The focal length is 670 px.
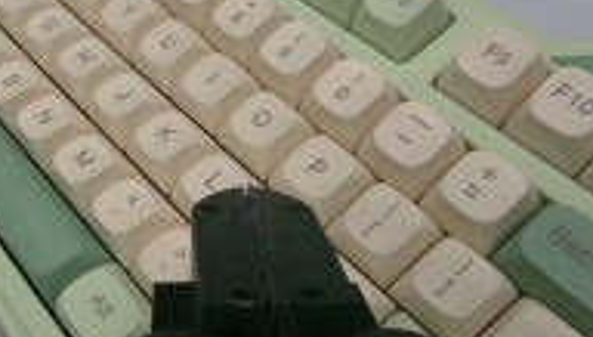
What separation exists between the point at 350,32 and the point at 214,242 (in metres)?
0.103

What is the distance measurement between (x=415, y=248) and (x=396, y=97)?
39 mm

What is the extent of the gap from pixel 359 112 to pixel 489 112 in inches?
1.12

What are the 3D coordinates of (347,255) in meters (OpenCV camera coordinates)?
(0.010, 0.018, 0.145)

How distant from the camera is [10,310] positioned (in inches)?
5.74

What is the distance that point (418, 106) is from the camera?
15.5 cm

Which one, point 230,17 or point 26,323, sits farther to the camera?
point 230,17

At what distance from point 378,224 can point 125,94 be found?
7.3 centimetres

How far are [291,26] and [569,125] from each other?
0.221 feet

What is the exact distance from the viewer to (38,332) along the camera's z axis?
14.0 cm

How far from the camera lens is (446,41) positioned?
175mm

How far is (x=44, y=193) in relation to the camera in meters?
0.157

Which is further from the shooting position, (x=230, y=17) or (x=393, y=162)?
(x=230, y=17)

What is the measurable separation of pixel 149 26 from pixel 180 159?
0.155 feet

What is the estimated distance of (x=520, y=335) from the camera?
0.422 ft

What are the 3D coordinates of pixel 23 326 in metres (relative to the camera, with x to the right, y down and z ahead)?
(-0.062, 0.036, 0.142)

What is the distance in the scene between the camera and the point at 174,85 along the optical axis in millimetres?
175

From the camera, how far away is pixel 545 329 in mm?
129

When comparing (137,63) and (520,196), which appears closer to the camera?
(520,196)

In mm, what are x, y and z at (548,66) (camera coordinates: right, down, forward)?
(54, -22, 160)

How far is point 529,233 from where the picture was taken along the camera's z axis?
137 millimetres
